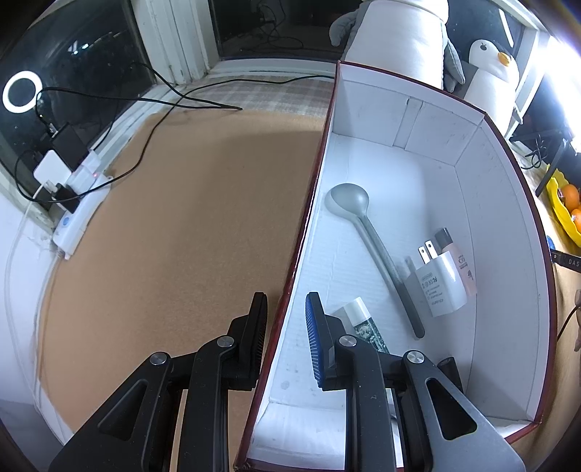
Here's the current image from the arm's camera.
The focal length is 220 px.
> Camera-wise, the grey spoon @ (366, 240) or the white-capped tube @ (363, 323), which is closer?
the white-capped tube
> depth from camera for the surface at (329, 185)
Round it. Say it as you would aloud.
nine inches
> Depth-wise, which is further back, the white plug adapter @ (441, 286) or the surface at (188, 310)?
the surface at (188, 310)
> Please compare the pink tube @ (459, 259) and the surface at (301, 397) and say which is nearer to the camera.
the surface at (301, 397)
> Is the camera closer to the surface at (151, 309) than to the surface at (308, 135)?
yes
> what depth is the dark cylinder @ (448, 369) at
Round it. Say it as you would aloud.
five inches
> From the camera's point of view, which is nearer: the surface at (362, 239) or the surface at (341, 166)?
the surface at (362, 239)
